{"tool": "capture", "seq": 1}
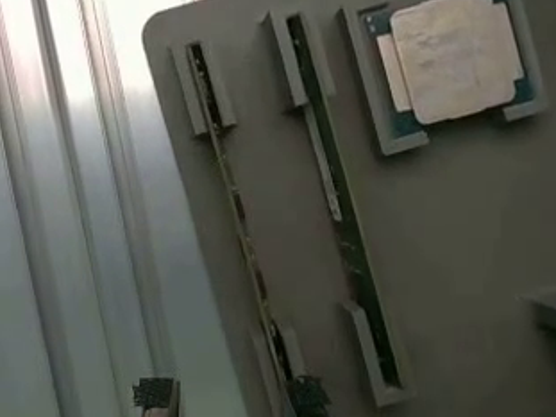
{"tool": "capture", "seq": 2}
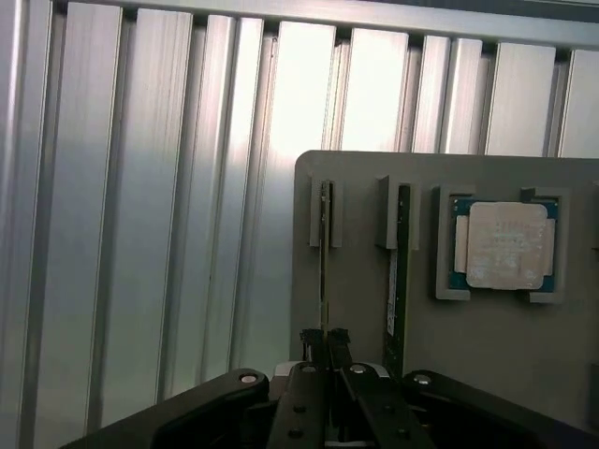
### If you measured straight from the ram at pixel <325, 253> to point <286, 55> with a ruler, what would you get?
11.0 centimeters

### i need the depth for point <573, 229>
19.1 centimeters

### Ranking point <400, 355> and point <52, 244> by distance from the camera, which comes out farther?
Point <52, 244>

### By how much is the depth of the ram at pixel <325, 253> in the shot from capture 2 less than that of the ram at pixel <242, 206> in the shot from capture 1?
8.5 centimeters

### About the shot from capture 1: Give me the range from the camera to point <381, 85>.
26.3 centimeters

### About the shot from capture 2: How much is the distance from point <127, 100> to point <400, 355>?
19.6 centimeters

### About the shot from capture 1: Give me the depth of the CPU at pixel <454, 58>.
26.2 centimeters

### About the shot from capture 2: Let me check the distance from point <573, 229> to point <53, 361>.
29.3 centimeters

